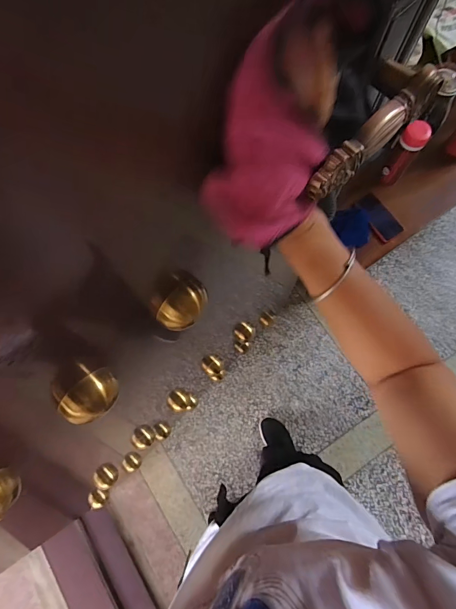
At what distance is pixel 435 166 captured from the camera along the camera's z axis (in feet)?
3.874

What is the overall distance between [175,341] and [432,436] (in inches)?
51.29

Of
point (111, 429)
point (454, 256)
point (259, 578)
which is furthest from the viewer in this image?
point (454, 256)

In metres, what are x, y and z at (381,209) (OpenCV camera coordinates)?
(0.485, -0.301, 1.129)

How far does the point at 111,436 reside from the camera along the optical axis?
4.726 ft

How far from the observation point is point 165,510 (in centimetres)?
136.4

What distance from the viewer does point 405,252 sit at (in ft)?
5.304

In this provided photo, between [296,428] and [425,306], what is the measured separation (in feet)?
2.539

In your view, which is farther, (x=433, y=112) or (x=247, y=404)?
(x=247, y=404)

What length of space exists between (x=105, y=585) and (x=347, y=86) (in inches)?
63.10

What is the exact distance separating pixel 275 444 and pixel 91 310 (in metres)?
0.875

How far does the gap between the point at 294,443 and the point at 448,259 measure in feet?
3.480

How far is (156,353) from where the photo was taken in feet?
4.957

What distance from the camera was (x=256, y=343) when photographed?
1.497 meters

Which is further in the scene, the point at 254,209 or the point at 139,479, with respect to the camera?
the point at 139,479

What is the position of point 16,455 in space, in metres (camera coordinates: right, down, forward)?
(-0.740, 0.527, 1.251)

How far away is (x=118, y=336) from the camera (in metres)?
1.459

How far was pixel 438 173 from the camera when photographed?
1181 mm

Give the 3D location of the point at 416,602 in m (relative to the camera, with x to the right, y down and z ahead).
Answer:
(0.099, 0.157, 0.189)

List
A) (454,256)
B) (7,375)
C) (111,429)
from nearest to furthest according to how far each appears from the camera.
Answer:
(7,375)
(111,429)
(454,256)

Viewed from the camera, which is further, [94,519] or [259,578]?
[94,519]

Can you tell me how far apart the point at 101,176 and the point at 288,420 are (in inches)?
43.34

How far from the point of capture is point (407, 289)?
1.585 meters
